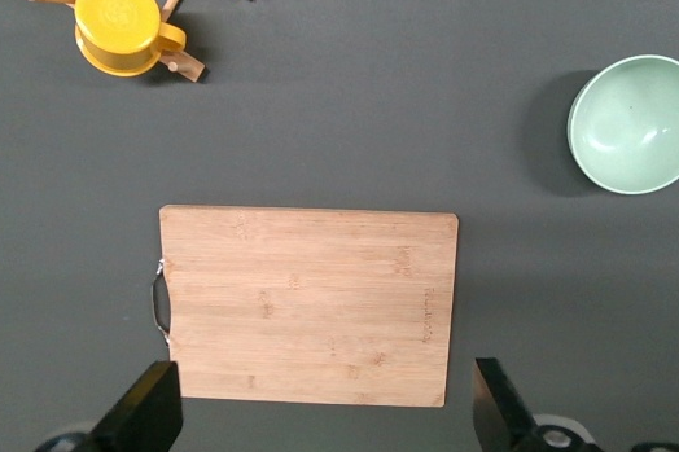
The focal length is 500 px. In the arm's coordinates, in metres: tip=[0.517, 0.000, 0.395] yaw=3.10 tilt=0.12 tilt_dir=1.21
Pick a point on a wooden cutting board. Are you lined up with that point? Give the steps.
Wooden cutting board: pixel (302, 306)
Spot straight below the gripper: (364, 186)
Error right in the picture ≈ -0.073 m
Error up in the picture ≈ -0.137 m
Picture right, in the arm's axes = (cos(yaw), sin(yaw)) = (cos(3.10), sin(3.10)) = (-0.999, 0.042)
Picture up, in the arm's axes = (-sin(yaw), cos(yaw)) = (-0.042, -0.999)
Move = error right × picture right + error up × picture up = -0.073 × (-0.999, 0.042) + (-0.137) × (-0.042, -0.999) = (0.079, 0.134) m
Target = tip + move = (0.517, 0.000) + (0.079, 0.134) = (0.596, 0.134) m
Length of the move = √(0.079² + 0.134²) = 0.156 m
Lined up (within 0.02 m)? 0.156 ≥ 0.02, so no
